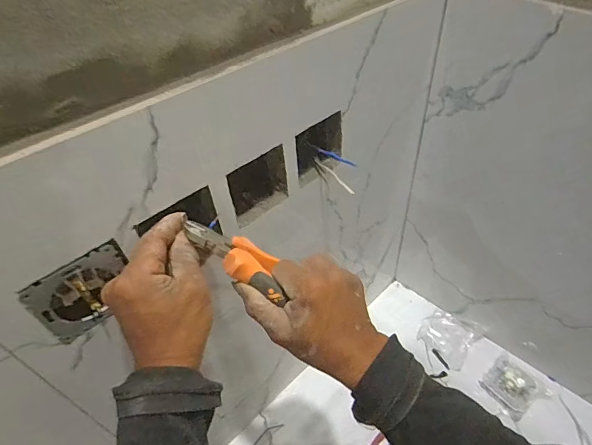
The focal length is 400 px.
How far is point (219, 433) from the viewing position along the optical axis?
2.123 feet

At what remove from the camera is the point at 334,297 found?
13.20 inches

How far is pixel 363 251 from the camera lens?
2.303 feet

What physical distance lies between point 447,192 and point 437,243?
121 millimetres

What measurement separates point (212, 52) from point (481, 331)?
0.738 meters

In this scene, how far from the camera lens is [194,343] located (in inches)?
13.03

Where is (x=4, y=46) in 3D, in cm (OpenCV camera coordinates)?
(-16.2, -9.7, 25.5)

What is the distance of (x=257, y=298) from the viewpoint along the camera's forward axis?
35.6 cm

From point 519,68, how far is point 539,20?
5.8cm

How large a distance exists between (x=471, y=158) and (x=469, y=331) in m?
0.390

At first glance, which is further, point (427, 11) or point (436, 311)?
point (436, 311)

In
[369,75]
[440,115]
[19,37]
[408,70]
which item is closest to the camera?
[19,37]

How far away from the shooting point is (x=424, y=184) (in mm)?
705

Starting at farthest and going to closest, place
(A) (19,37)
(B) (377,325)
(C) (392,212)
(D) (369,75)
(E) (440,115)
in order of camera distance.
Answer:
(B) (377,325)
(C) (392,212)
(E) (440,115)
(D) (369,75)
(A) (19,37)

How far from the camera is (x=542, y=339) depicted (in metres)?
0.694

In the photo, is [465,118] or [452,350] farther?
[452,350]

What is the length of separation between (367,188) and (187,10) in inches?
14.36

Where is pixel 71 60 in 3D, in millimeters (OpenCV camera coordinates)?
(-138, -99, 278)

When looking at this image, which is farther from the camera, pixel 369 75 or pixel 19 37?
pixel 369 75

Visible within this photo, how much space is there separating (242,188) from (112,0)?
208 millimetres

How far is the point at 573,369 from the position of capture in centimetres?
67.4

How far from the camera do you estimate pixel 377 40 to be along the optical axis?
45.8 cm

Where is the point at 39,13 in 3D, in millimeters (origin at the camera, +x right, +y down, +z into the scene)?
(-144, -117, 257)
